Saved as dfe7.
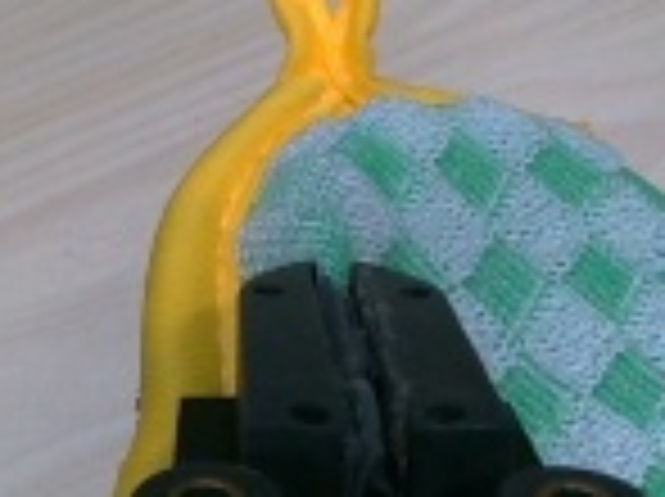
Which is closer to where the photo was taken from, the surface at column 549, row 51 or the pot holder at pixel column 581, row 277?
pot holder at pixel column 581, row 277
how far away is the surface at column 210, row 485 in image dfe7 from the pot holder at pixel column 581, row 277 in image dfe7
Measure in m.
0.09
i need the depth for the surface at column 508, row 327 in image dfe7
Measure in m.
0.14
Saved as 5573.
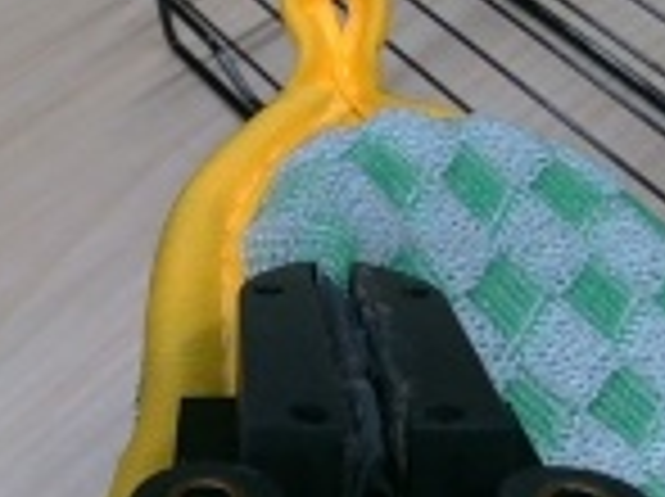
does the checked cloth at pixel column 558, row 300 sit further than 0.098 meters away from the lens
Yes
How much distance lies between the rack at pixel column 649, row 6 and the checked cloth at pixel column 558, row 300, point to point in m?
0.24
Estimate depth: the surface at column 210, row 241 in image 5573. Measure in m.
0.14
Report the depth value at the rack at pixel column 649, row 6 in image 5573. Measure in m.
0.36
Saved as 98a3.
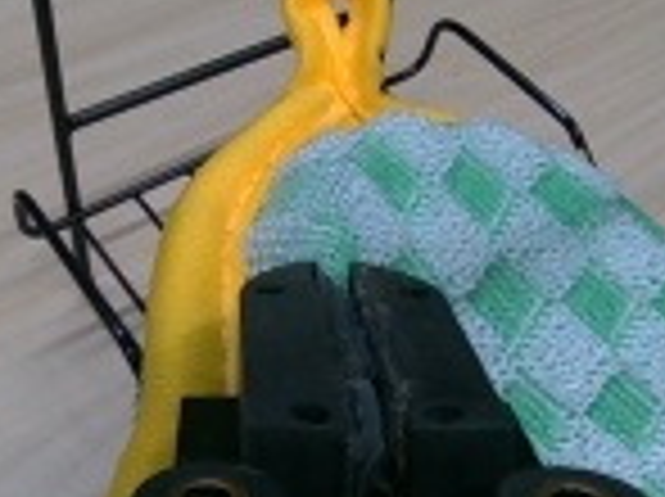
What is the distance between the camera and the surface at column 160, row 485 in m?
0.07
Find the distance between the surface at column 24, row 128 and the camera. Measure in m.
0.34
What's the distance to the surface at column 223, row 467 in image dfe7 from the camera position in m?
0.08
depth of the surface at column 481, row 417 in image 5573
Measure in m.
0.08
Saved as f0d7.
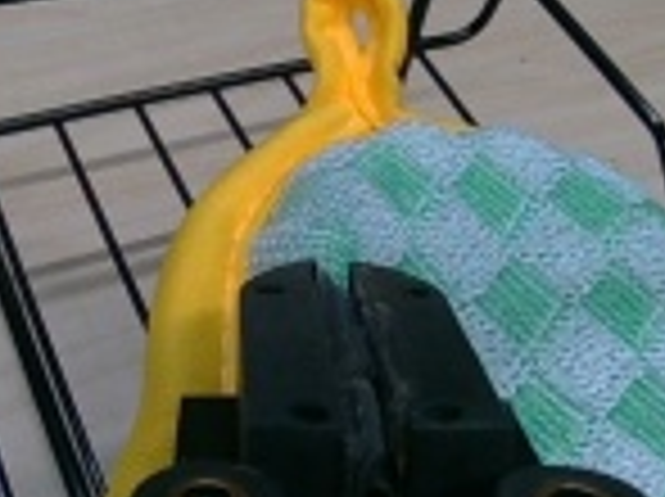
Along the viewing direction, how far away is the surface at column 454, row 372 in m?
0.09
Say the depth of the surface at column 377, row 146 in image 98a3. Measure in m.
0.15
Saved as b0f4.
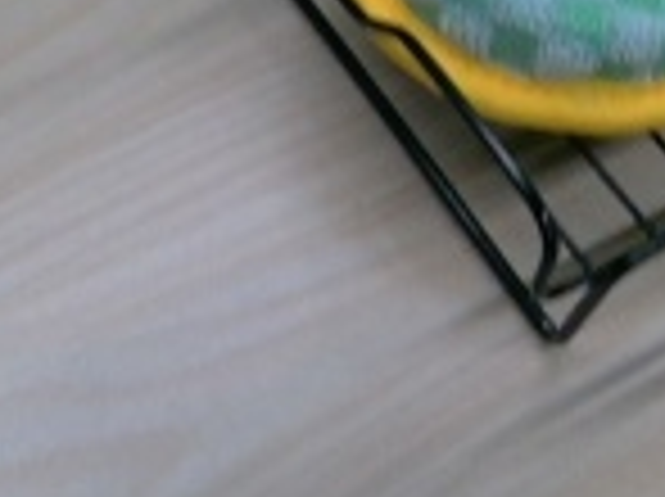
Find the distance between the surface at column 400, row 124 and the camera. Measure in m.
0.27
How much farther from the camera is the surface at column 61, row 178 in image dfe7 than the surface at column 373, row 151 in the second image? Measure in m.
0.09
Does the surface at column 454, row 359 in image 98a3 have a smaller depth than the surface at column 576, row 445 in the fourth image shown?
Yes
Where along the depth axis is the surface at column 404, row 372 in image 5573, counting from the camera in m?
0.09
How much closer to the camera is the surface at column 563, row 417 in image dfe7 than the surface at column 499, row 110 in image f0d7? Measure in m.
0.14
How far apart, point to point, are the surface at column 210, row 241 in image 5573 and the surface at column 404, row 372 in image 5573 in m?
0.05
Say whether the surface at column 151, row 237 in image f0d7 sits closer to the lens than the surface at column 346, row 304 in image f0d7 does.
No
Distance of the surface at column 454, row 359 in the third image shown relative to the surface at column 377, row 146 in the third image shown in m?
0.07
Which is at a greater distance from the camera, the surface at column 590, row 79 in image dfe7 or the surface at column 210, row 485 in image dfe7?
surface at column 590, row 79 in image dfe7
